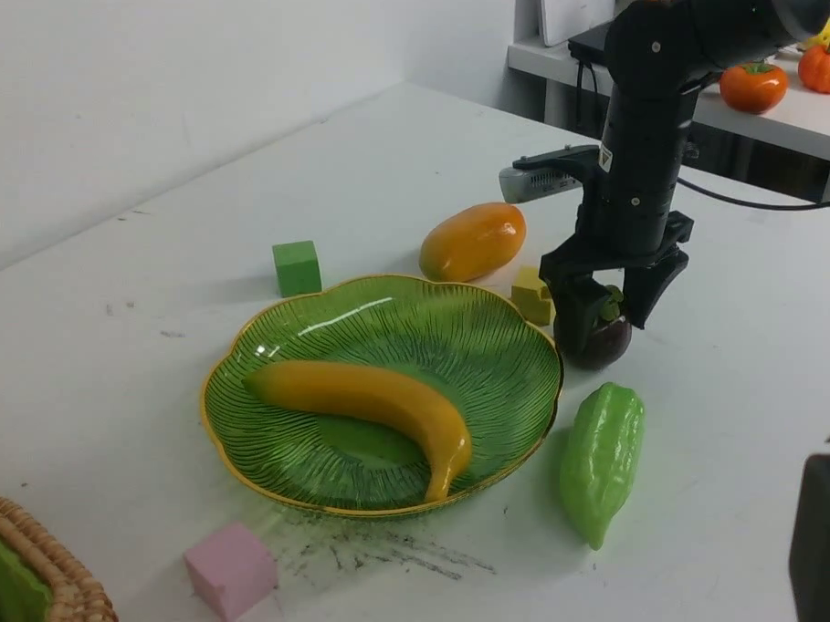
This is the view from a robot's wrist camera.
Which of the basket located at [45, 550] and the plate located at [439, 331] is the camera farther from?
The farther one is the plate.
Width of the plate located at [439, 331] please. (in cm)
Around 22.7 cm, I'd say.
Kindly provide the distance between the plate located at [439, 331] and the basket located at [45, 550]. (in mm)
~306 mm
